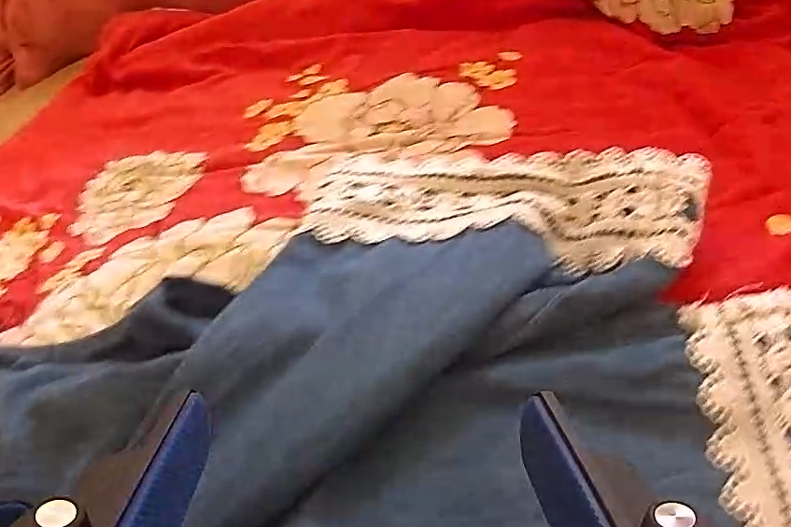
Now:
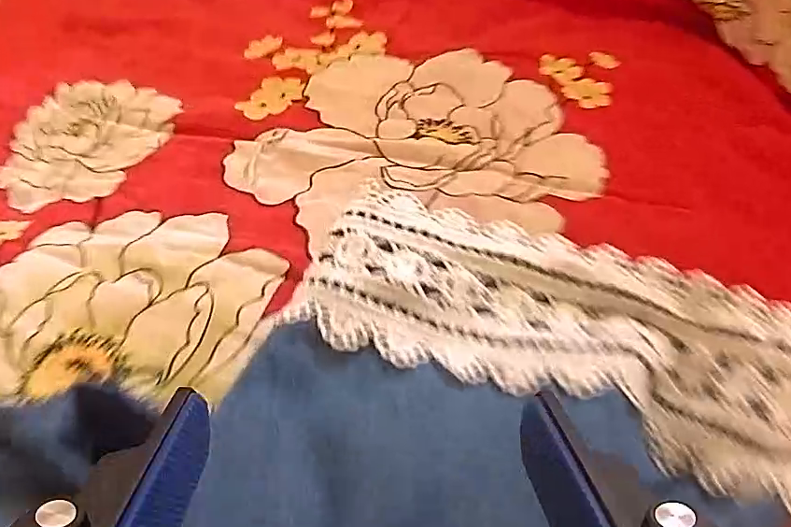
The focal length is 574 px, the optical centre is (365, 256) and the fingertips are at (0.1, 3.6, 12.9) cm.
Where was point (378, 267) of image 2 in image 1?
[352, 196]
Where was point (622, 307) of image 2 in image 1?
[519, 186]
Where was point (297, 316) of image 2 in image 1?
[301, 232]
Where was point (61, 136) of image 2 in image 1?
[117, 194]
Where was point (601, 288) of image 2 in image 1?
[502, 177]
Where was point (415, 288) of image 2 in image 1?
[376, 203]
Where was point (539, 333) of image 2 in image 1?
[462, 211]
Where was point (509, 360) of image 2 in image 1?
[442, 226]
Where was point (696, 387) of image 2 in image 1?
[585, 221]
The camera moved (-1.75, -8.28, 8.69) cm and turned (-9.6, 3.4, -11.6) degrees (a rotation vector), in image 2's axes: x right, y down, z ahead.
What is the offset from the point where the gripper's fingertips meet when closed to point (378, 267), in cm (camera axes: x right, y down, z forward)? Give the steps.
Same point in image 1: (352, 196)
Lens distortion: small
With the camera's turn undone = (352, 196) rotated by (9.6, -3.4, 11.6) degrees = (340, 91)
Parallax in y = 91 - 267 = -176 px
Pixels from centre = 91 - 256 = -165 px
Depth = (focal length × move down - pixels from centre × move ahead) / parallax = (574 × (-8.28) - (-165) × 8.69) / (-176) = (-4752.72 - (-1433.85)) / (-176) = -3318.87 / (-176) = 18.9 cm
Right of the camera = (x - centre x) × depth / focal length = (378 - 365) × 18.9 / 574 = 0.4 cm
Down from the camera = (y - centre y) × depth / focal length = (267 - 256) × 18.9 / 574 = 0.4 cm
From the fingertips = (right, down, depth) - fingertips = (0.4, 0.4, 18.9) - (0.1, 3.6, 12.9) = (0.3, -3.2, 6.0) cm
Would the fingertips close on that exact spot? no
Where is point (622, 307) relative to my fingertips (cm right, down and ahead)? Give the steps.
Same point in image 1: (519, 186)
Lens distortion: noticeable, but triangulation still works here
With the camera's turn undone = (519, 186) rotated by (9.6, -3.4, 11.6) degrees = (508, 118)
Parallax in y = 118 - 307 = -189 px
Pixels from centre = 118 - 256 = -138 px
Depth = (focal length × move down - pixels from centre × move ahead) / parallax = (574 × (-8.28) - (-138) × 8.69) / (-189) = (-4752.72 - (-1199.22)) / (-189) = -3553.5 / (-189) = 18.8 cm
Right of the camera ≈ 9.1 cm
Down from the camera ≈ 1.8 cm
From the fingertips = (right, down, depth) - fingertips = (9.1, 1.8, 18.8) - (0.1, 3.6, 12.9) = (9.0, -1.8, 5.9) cm
Would the fingertips close on that exact spot? no
